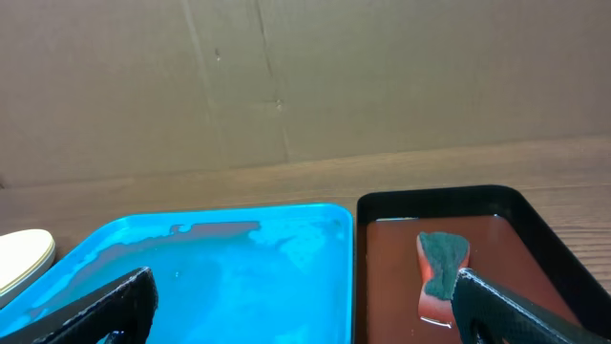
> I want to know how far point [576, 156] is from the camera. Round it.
19 inches.
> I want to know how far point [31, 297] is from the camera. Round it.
15 inches.
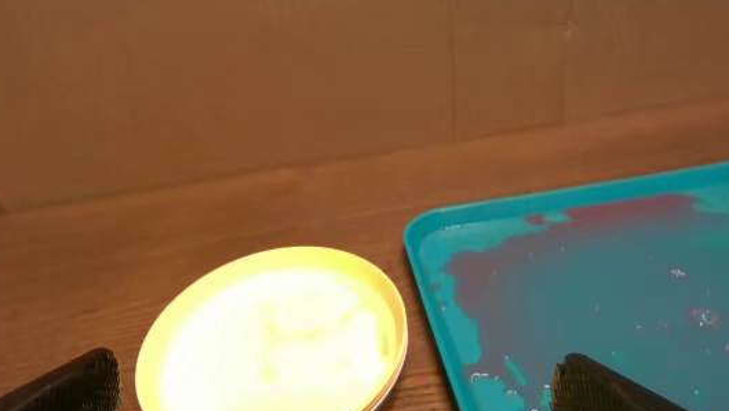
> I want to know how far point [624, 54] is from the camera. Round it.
23 inches.
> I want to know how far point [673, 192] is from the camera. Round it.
17 inches.
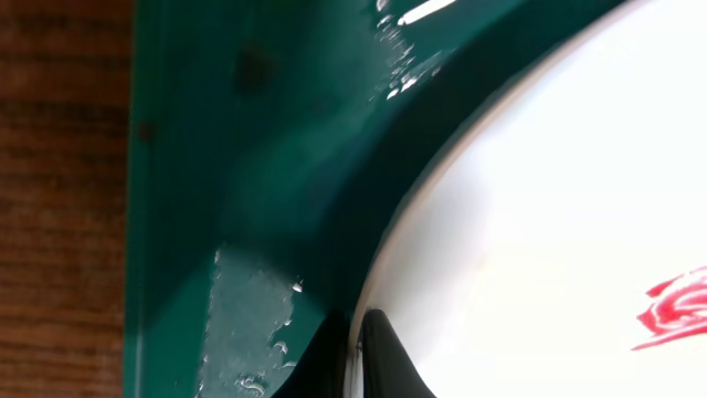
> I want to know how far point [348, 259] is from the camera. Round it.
4 inches.
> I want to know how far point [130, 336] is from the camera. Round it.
4 inches.
